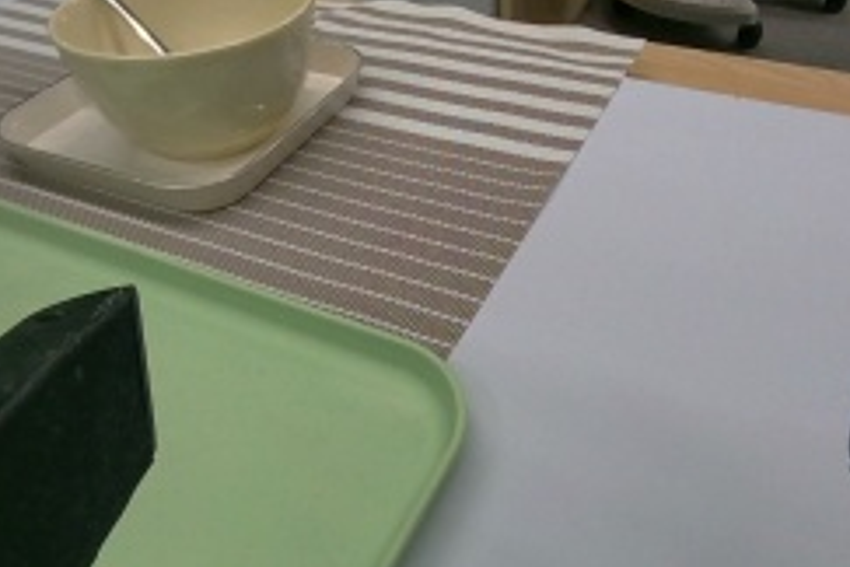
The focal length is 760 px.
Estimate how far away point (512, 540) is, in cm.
21.4
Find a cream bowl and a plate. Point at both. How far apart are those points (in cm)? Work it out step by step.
Cream bowl: at (194, 103), depth ≈ 32.8 cm
Plate: at (85, 162), depth ≈ 34.9 cm
Offset in the image plane ≈ 6.1 cm
Depth offset = 34.9 − 32.8 = 2.1 cm
Total distance = √(offset in the image plane² + depth offset²) = √(6.1² + 2.1²) = 6.5 cm
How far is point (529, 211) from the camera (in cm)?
33.0
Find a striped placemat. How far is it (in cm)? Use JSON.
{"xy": [379, 229], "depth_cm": 32.5}
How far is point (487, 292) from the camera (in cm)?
29.2
